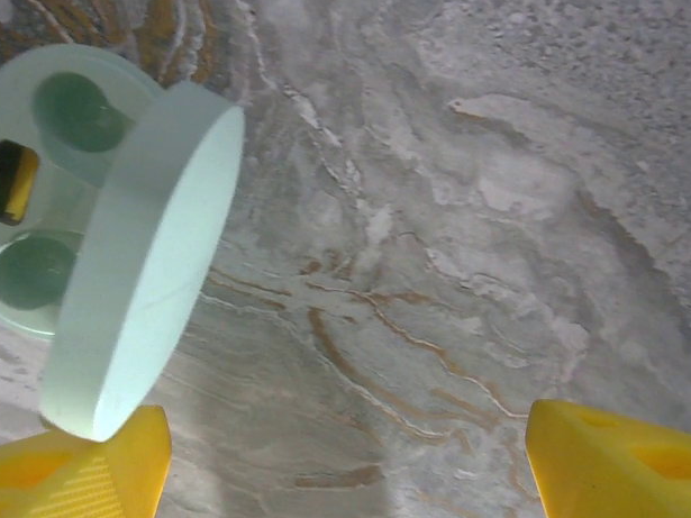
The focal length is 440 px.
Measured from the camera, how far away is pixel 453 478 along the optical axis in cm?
12.4

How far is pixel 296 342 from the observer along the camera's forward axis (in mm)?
113

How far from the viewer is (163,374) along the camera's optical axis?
112 mm

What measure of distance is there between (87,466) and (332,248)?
65 mm

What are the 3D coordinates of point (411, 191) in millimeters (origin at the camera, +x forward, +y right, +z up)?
(107, 16, 16)

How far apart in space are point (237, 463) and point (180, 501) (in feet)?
0.065

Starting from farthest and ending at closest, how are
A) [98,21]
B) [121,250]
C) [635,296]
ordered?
[635,296] → [98,21] → [121,250]

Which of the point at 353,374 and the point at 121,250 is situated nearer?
the point at 121,250

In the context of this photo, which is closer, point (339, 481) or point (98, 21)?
point (98, 21)

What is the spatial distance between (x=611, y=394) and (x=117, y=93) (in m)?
0.143

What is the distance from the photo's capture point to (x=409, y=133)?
0.104m

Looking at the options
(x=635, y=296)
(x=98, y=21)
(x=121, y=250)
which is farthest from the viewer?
(x=635, y=296)

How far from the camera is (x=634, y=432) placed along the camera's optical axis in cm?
7.4

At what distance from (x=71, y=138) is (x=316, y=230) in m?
0.054

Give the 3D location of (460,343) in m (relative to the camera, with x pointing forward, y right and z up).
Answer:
(0.116, 0.030, -0.022)

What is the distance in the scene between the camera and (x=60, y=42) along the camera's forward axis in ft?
0.311

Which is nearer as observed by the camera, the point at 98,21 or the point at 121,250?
the point at 121,250

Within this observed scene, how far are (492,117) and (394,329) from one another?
2.27 inches

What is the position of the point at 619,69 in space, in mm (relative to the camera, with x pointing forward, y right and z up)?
(105, 66, 46)

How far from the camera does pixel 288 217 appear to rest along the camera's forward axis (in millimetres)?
106

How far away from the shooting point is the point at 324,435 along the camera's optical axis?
4.67 inches

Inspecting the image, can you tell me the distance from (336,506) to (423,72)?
0.117 metres

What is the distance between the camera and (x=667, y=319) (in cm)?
11.9
